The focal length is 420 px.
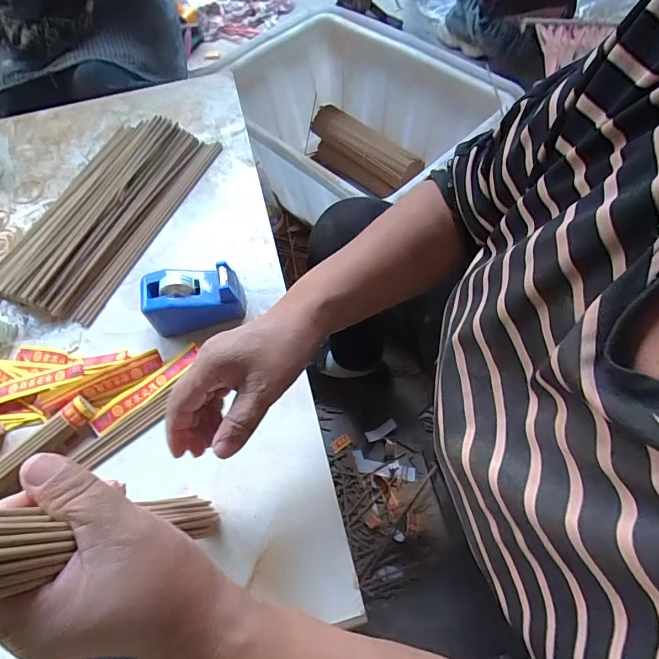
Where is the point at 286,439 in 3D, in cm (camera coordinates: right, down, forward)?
(-4.1, 10.5, 40.5)

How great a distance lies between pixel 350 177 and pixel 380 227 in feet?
2.507

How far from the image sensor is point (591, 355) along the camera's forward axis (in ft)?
0.621

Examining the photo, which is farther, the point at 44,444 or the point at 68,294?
the point at 68,294

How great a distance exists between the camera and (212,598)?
191 mm

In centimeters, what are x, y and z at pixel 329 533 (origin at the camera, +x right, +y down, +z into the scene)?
(0.0, 17.7, 36.7)

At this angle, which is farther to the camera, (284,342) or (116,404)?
(116,404)

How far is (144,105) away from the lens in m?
0.670

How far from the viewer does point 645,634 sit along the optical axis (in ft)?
0.508

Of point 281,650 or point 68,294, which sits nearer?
point 281,650

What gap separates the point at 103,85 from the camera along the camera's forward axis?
72.8cm

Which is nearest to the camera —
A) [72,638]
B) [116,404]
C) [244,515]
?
[72,638]

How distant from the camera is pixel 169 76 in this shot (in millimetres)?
832

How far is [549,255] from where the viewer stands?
0.214 m

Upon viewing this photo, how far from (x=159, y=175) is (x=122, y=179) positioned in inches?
1.80

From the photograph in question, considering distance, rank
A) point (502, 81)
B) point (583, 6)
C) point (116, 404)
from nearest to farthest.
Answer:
point (116, 404), point (502, 81), point (583, 6)

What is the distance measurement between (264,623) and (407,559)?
59.7cm

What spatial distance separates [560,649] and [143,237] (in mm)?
546

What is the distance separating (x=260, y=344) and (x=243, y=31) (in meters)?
1.635

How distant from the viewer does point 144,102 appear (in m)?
0.671

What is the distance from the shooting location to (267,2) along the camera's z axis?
5.122 ft

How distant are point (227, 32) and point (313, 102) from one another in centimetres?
67.3

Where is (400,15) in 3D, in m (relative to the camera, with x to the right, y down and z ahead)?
(0.245, -1.078, 1.454)
